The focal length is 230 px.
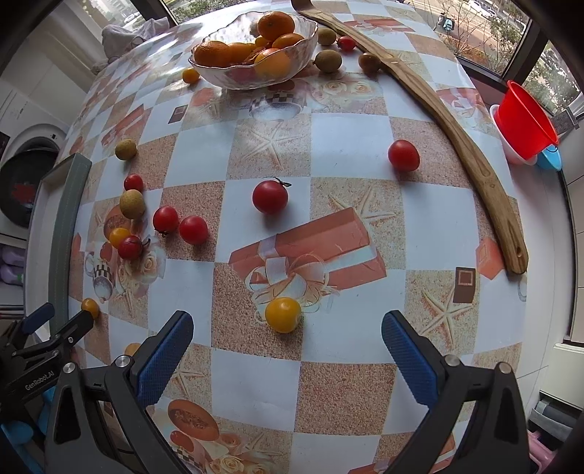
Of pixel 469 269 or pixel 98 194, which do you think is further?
pixel 98 194

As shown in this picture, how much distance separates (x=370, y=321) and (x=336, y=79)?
0.211m

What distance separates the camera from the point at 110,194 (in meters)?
0.196

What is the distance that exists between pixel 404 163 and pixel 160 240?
19.9 cm

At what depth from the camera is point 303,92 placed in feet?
0.552

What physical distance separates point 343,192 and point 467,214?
0.331ft

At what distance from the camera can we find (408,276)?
0.131 m

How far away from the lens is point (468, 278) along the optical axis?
4.77 inches

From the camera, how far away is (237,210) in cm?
16.0

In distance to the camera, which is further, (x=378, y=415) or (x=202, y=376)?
(x=202, y=376)

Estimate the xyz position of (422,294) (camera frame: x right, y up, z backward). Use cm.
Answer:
(9.1, -3.0, -12.8)

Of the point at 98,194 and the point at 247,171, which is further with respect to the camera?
the point at 98,194

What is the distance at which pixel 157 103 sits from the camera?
8.17 inches

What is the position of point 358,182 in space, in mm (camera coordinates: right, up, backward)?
(50, 47, -147)

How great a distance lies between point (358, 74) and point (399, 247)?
0.564 feet

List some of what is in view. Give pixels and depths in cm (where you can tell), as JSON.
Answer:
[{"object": "long wooden board", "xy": [471, 145]}, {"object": "patterned tablecloth", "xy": [255, 386], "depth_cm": 13.8}, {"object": "glass bowl", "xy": [233, 74]}, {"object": "red cup", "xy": [526, 116]}]

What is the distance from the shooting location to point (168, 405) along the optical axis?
0.145 m

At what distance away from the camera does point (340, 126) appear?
0.156 meters
